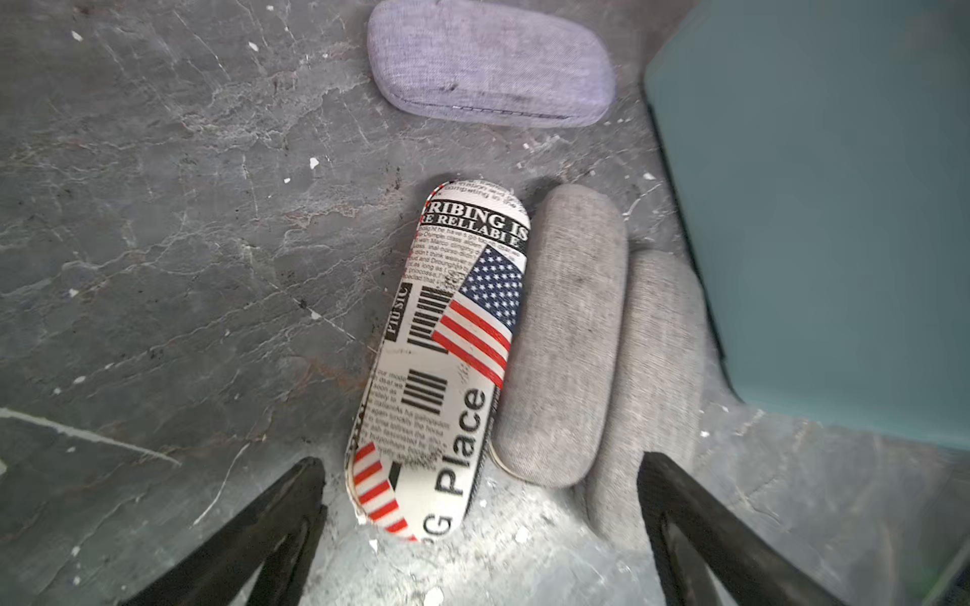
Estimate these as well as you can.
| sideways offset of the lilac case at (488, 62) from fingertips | right 0.3cm |
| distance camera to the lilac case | 19.1cm |
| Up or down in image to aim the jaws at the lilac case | up |
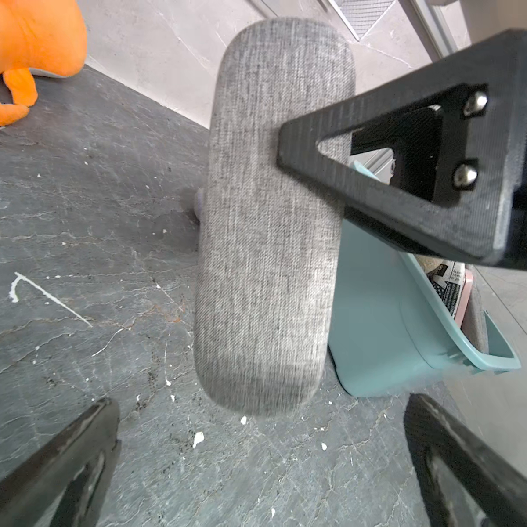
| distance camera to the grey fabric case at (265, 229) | 11.8cm |
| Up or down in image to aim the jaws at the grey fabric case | up |
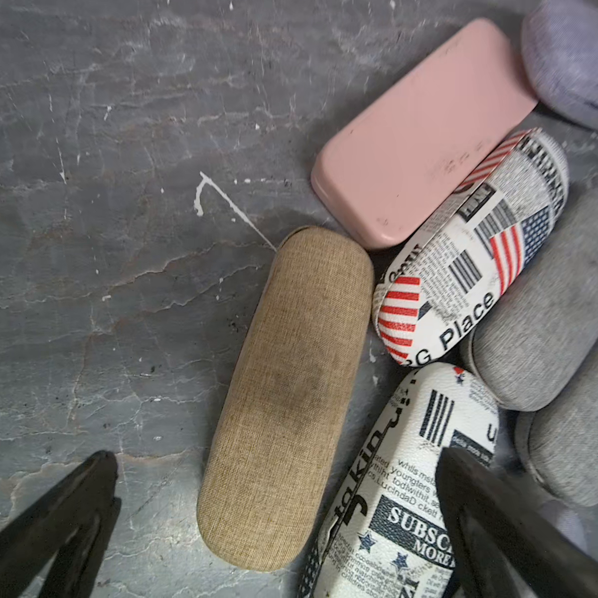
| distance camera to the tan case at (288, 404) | 16.3cm |
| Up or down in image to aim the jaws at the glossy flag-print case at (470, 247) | up |
